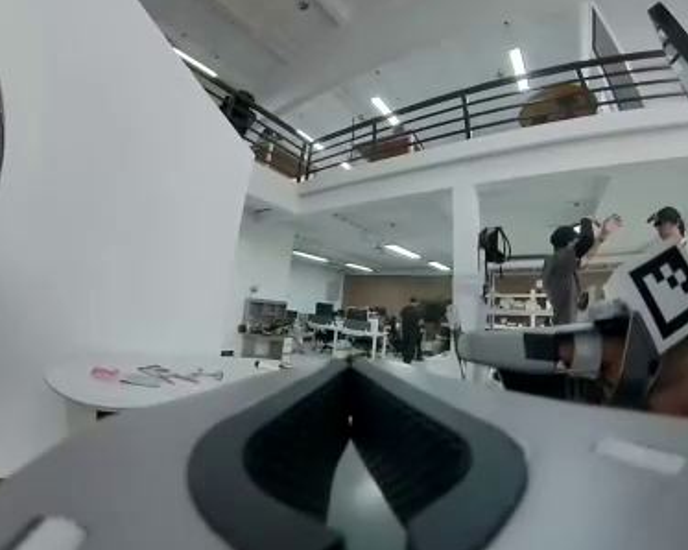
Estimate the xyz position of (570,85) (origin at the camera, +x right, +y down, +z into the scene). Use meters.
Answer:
(2.515, -1.984, 2.095)

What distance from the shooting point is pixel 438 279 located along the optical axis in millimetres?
6655

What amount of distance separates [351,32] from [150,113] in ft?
15.69

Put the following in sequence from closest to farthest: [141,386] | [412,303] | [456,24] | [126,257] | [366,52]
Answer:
[141,386], [126,257], [456,24], [366,52], [412,303]

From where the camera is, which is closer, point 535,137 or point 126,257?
point 126,257

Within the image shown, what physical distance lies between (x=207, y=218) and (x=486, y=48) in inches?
238.09

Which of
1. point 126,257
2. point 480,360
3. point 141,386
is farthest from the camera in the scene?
point 126,257

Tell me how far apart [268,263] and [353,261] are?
2028 millimetres

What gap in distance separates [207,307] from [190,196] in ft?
2.08

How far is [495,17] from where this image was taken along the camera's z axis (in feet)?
8.88

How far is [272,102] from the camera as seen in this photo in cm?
522.5

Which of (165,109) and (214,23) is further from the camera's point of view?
(214,23)

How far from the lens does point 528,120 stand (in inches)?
101.26

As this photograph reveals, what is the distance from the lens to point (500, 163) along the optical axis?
2.33 metres

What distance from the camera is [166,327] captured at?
1333 mm

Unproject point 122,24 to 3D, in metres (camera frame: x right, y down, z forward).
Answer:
(-1.231, -1.295, 0.904)

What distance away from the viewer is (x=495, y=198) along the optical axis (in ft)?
10.66

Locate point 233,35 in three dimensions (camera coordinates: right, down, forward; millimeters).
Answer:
(-2355, -4845, 4278)

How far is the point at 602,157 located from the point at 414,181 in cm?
187.6

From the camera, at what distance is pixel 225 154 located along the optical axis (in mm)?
1551

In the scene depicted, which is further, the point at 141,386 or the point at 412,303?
the point at 412,303

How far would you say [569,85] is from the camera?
2110mm

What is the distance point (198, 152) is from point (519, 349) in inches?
68.20
